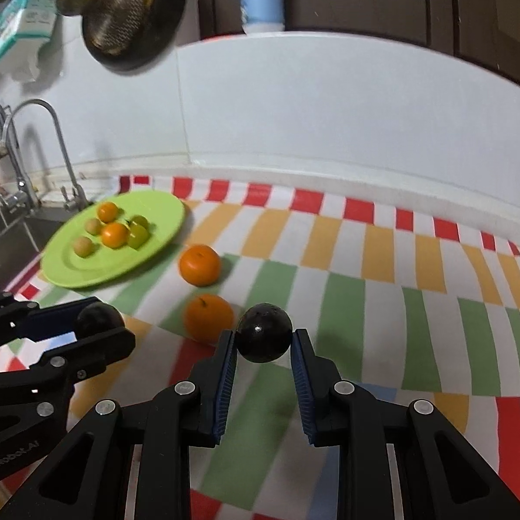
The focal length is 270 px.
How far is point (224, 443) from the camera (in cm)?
14.7
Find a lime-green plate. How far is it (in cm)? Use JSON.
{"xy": [65, 269], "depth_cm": 26.8}
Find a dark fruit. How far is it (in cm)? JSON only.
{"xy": [263, 338], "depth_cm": 10.9}
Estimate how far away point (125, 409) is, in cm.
6.8
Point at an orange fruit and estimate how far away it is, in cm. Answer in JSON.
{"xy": [210, 315], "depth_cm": 19.4}
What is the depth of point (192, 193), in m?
0.411
